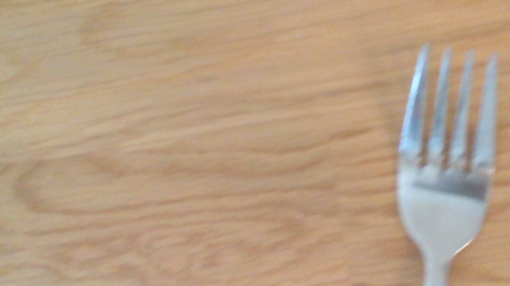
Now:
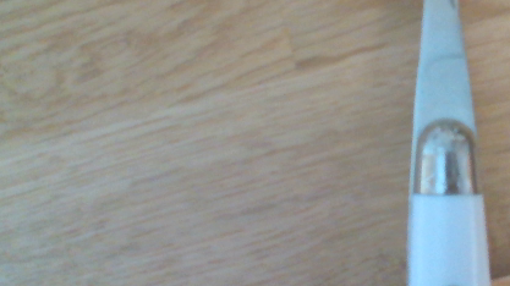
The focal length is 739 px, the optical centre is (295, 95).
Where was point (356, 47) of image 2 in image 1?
[391, 282]
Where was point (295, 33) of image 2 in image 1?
[351, 265]
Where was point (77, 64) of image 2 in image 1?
[202, 257]
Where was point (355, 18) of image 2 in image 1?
[393, 263]
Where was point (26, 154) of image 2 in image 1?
out of view
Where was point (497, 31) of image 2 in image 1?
out of view
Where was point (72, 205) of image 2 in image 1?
out of view
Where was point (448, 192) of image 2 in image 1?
out of view
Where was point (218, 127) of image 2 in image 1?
out of view
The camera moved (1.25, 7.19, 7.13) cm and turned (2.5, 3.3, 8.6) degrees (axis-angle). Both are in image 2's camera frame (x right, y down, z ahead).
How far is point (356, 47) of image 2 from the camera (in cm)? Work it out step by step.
Same point in image 1: (391, 282)
Lens distortion: small
Without the rotation = (391, 282) rotated by (-2.5, -3.3, -8.6) degrees = (378, 302)
Disparity in y = 302 - 47 = 255 px
Pixels from centre = 302 - 95 = 207 px
Depth = (focal length * move down - pixels from centre * move ahead) / disparity = (739 * 7.19 - 207 * 7.13) / 255 = (5313.41 - 1475.91) / 255 = 3837.5 / 255 = 15.0 cm
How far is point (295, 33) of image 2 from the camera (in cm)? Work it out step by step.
Same point in image 1: (351, 265)
Lens distortion: small
Without the rotation = (351, 265) rotated by (-2.5, -3.3, -8.6) degrees = (336, 291)
Disparity in y = 291 - 33 = 258 px
Pixels from centre = 291 - 95 = 196 px
Depth = (focal length * move down - pixels from centre * move ahead) / disparity = (739 * 7.19 - 196 * 7.13) / 258 = (5313.41 - 1397.48) / 258 = 3915.93 / 258 = 15.2 cm
